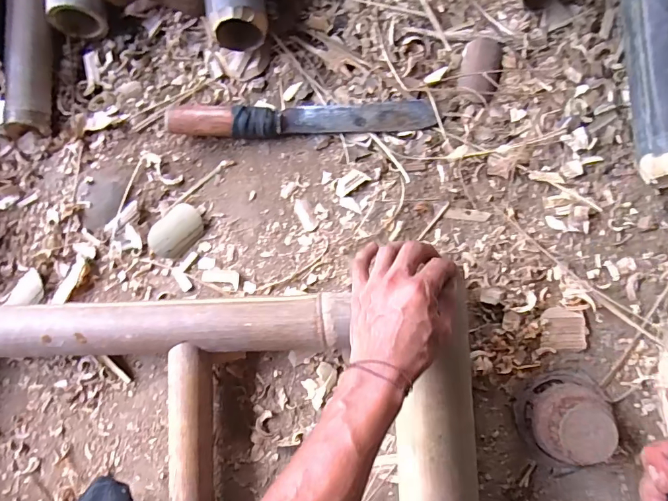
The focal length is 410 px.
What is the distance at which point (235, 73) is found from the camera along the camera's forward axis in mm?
530

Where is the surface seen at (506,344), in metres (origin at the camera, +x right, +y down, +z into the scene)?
(0.195, 0.107, 0.478)

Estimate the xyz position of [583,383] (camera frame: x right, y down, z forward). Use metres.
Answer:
(0.276, 0.146, 0.468)

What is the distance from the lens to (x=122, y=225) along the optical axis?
19.95 inches

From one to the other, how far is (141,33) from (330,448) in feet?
1.836

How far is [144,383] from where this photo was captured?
0.492 metres

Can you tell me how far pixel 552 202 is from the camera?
0.500 meters

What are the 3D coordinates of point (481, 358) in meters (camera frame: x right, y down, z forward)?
(0.162, 0.119, 0.463)

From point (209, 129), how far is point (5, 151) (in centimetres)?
27.1

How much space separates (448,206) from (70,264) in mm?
479

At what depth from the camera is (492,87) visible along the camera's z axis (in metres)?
0.520

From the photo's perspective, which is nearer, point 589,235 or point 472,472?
point 472,472

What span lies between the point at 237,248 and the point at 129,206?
0.144 m

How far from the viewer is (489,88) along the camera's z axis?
1.704 feet

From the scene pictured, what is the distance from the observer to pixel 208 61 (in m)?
0.531

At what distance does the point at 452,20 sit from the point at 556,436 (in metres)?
0.493

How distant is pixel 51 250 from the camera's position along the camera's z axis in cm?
51.4

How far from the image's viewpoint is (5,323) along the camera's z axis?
441mm

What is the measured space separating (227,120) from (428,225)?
0.897ft

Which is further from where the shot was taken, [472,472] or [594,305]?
[594,305]

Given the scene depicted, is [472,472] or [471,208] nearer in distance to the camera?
[472,472]
